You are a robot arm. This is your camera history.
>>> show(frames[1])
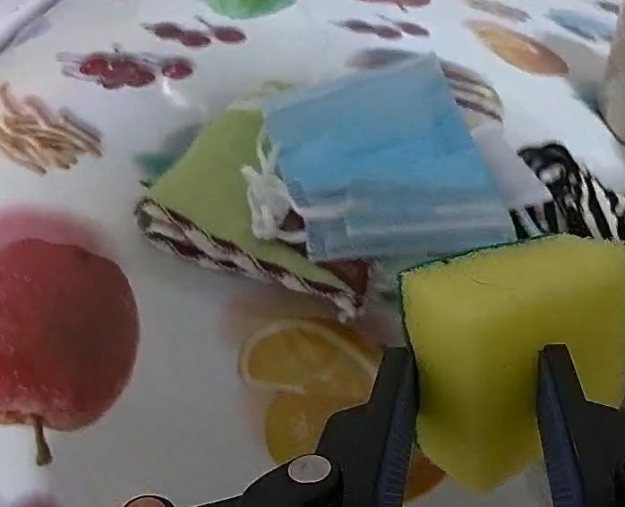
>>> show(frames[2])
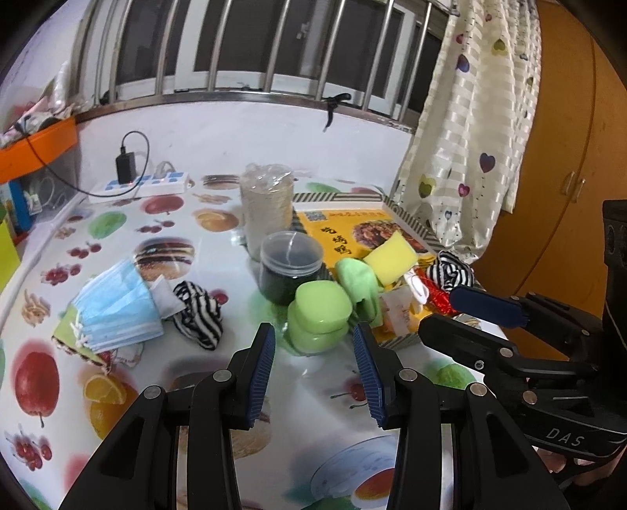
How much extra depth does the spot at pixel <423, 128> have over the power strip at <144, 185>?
8.5 inches
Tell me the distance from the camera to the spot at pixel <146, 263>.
10.9 inches
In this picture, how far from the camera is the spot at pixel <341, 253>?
14.4 inches
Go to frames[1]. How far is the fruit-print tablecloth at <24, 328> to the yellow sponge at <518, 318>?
6.8 inches
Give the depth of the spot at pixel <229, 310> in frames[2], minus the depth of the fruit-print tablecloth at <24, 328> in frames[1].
2.7 inches
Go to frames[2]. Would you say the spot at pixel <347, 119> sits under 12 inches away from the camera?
Nope
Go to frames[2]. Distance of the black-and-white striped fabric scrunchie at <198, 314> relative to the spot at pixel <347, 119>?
24.6 inches
